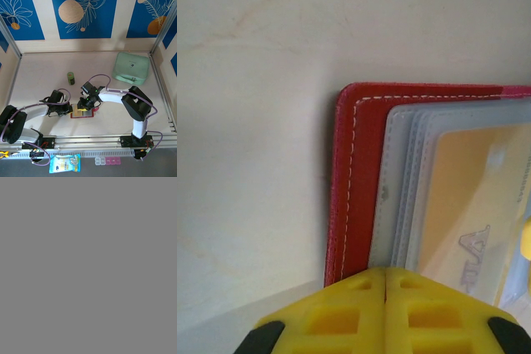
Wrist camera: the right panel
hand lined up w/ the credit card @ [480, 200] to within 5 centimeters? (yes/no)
Yes.

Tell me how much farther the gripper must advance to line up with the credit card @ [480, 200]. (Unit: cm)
~2 centimeters.

